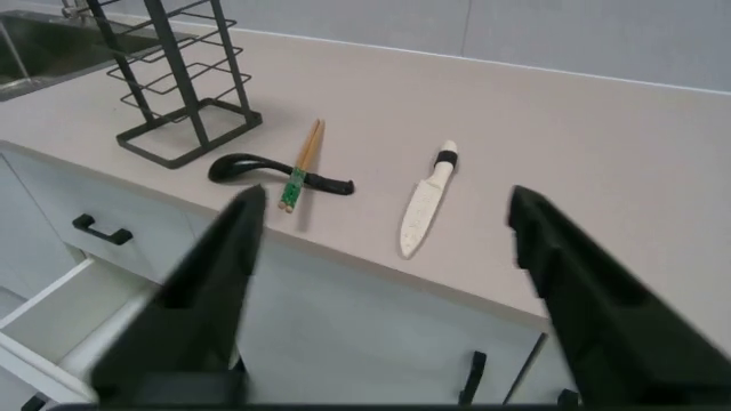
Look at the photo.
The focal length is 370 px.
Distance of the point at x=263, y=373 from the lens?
Approximately 66 centimeters.

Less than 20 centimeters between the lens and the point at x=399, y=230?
No.

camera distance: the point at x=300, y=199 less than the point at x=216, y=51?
Yes.

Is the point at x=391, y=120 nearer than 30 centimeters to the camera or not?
No.

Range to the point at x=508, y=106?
Approximately 59 centimeters.

